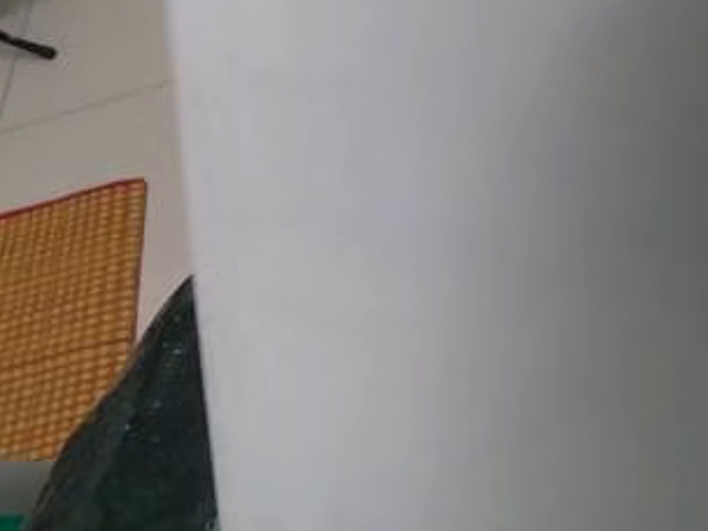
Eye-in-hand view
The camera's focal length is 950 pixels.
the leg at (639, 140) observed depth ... 4.9 cm
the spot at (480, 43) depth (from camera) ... 4.8 cm
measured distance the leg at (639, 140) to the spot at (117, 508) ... 4.1 cm
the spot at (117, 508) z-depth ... 6.5 cm
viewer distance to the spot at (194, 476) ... 6.6 cm
